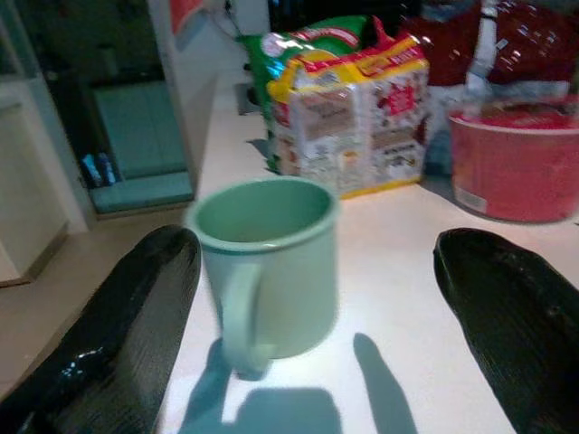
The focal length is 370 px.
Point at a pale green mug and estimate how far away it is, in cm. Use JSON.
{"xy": [267, 262], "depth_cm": 16.6}
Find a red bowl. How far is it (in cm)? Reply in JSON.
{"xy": [516, 163], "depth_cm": 26.8}
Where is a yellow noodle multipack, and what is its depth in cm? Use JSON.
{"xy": [353, 112], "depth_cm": 32.0}
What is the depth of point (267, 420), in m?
0.166
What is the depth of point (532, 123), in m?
0.266
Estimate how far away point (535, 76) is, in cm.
33.3
